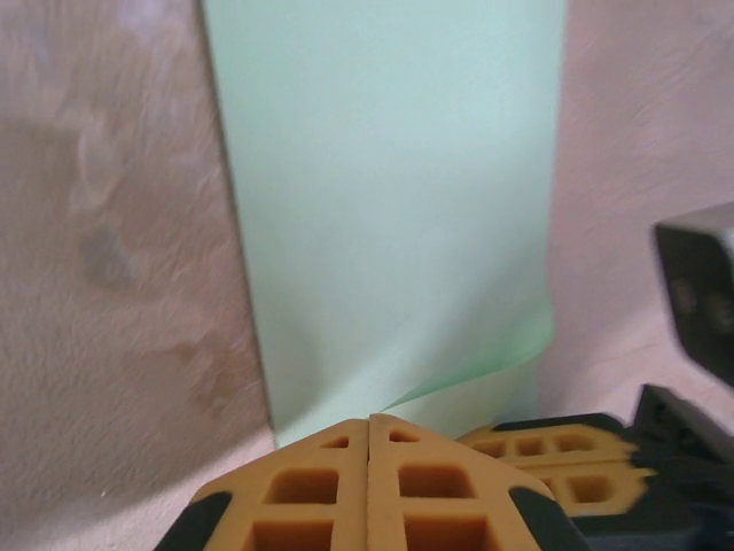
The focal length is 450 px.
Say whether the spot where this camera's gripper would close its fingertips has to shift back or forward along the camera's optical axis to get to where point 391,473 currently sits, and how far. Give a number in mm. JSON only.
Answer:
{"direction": "back", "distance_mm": 26}

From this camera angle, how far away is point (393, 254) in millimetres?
106

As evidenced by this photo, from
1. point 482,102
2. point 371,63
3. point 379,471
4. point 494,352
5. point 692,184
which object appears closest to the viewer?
point 379,471

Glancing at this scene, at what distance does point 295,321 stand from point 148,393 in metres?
0.031

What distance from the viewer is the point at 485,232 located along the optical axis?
0.124m

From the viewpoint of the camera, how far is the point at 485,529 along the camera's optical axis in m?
0.059

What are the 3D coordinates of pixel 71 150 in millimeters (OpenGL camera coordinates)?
(-43, 18, -65)

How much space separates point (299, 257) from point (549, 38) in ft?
0.298

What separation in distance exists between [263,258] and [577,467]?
9.6cm

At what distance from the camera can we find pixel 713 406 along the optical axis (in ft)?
1.061

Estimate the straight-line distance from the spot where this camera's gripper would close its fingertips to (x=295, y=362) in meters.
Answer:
0.022

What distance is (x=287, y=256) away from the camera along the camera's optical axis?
90 millimetres

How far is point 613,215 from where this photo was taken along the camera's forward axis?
0.535ft

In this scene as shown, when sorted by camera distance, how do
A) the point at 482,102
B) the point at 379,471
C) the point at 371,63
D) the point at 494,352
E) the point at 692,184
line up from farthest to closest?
the point at 692,184 → the point at 494,352 → the point at 482,102 → the point at 371,63 → the point at 379,471

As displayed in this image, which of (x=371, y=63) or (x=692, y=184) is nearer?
(x=371, y=63)

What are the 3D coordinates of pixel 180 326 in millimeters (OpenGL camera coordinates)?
(-33, -10, -81)

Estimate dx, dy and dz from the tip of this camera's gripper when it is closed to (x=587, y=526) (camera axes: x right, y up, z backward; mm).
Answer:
(47, -20, 0)

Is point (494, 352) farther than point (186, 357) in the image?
Yes

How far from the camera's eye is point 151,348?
0.079 metres

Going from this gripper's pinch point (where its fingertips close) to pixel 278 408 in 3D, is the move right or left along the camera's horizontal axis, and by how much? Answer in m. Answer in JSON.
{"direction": "left", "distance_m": 0.019}

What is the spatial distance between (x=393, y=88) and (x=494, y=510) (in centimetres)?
7.9

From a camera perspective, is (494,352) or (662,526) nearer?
(662,526)

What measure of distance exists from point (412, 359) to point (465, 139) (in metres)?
0.058

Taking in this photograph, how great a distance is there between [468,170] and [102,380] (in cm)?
9.2

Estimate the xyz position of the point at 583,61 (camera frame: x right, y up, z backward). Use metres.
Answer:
(0.065, 0.062, -0.130)

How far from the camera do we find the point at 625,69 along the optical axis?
0.470 feet

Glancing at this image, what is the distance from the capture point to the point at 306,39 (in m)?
0.081
